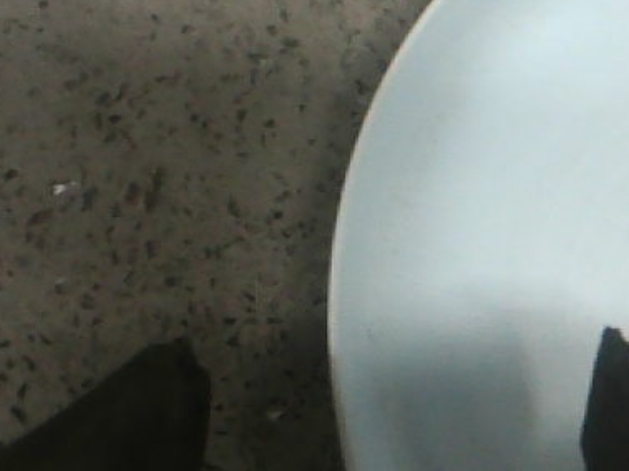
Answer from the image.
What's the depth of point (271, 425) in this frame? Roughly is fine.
143 millimeters
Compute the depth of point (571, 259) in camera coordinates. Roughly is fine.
154 millimeters
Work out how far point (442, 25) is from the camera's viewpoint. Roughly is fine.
139 millimeters
